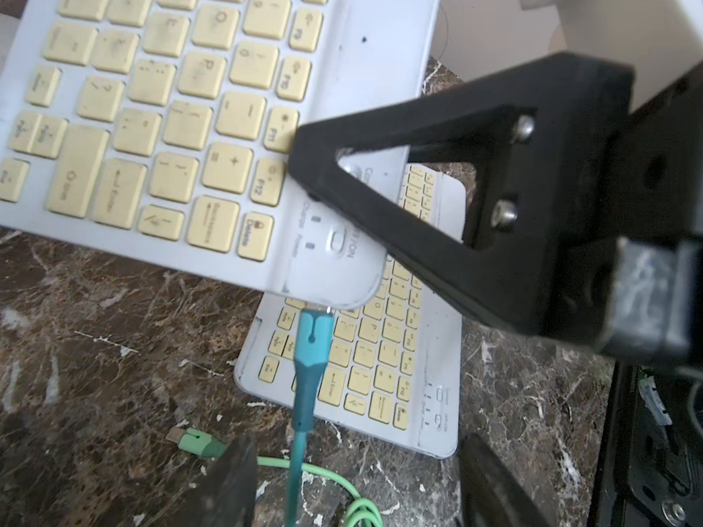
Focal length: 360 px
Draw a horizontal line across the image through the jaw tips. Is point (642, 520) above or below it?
below
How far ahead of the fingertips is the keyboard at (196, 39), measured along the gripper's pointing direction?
2.9 inches
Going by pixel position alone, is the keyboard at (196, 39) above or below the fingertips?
above
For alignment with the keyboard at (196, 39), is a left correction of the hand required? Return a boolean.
true
